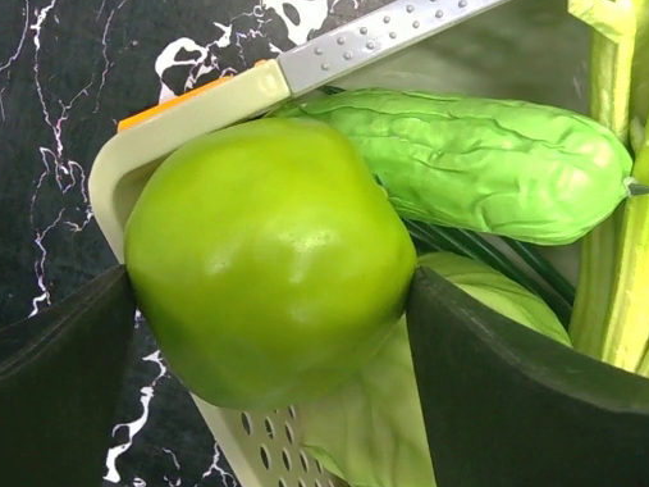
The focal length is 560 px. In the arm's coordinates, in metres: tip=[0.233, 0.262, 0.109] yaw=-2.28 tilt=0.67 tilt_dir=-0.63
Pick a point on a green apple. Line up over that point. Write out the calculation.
Green apple: at (265, 253)
Where the gripper would land: (270, 278)
Gap right in the image ≈ 0.000 m
Gap up in the image ≈ 0.015 m
Image right, in the arm's axes = (cos(yaw), sin(yaw)) = (cos(-2.28), sin(-2.28)) = (-0.651, -0.759)
Image up, in the arm's axes = (-sin(yaw), cos(yaw)) = (0.759, -0.651)
Move = gap right × image right + gap up × image up = 0.000 × (-0.651, -0.759) + 0.015 × (0.759, -0.651) = (0.011, -0.010) m
New position = tip + move = (0.233, 0.262) + (0.011, -0.010) = (0.244, 0.252) m
Length of the move = √(0.011² + (-0.010)²) = 0.015 m
Lined up before moving (within 0.02 m)? 0.015 < 0.02, so yes
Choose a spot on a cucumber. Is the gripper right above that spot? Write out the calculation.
Cucumber: at (476, 163)
Where the gripper would land: (270, 278)
Gap right in the image ≈ 0.056 m
Gap up in the image ≈ 0.030 m
Image right, in the arm's axes = (cos(yaw), sin(yaw)) = (cos(-2.28), sin(-2.28)) = (-0.651, -0.759)
Image up, in the arm's axes = (-sin(yaw), cos(yaw)) = (0.759, -0.651)
Move = gap right × image right + gap up × image up = 0.056 × (-0.651, -0.759) + 0.030 × (0.759, -0.651) = (-0.014, -0.062) m
New position = tip + move = (0.233, 0.262) + (-0.014, -0.062) = (0.219, 0.200) m
Length of the move = √((-0.014)² + (-0.062)²) = 0.064 m
Lined up (within 0.02 m)? 0.064 ≥ 0.02, so no
